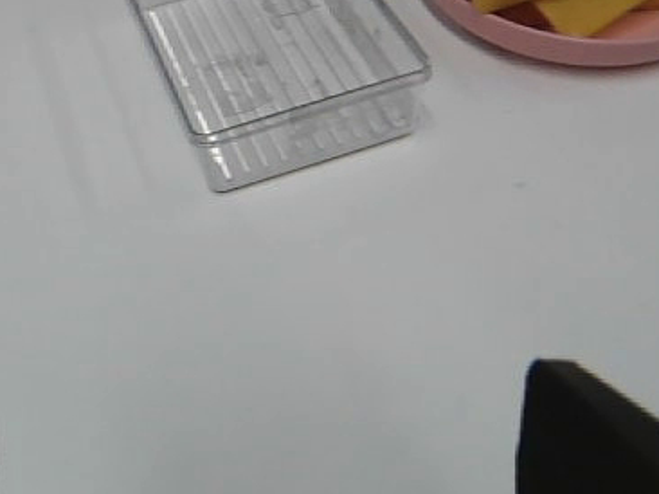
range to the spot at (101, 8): 57.3 centimeters.
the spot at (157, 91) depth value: 52.3 centimeters.
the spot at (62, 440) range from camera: 38.6 centimeters.
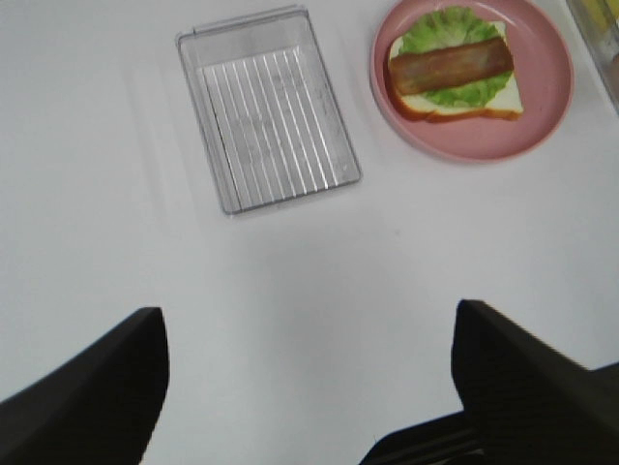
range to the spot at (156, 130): 48.3 centimeters.
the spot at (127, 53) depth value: 50.3 centimeters.
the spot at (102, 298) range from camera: 43.9 centimeters.
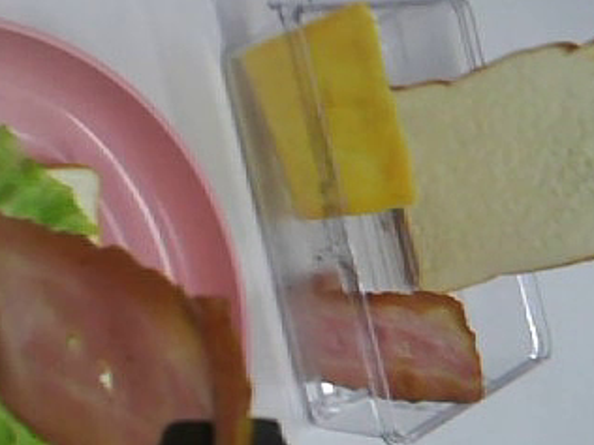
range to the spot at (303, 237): 39.9 centimeters.
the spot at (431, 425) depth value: 39.1 centimeters.
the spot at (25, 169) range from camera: 29.8 centimeters.
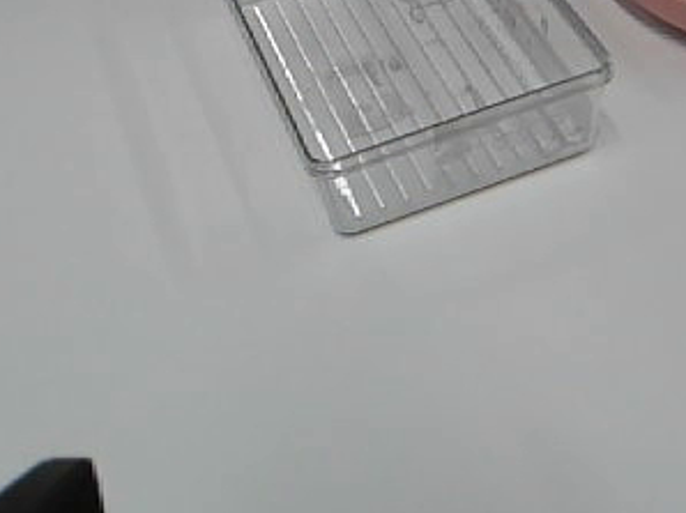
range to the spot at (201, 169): 51.5 centimeters.
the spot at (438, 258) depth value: 46.3 centimeters.
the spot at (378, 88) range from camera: 53.5 centimeters.
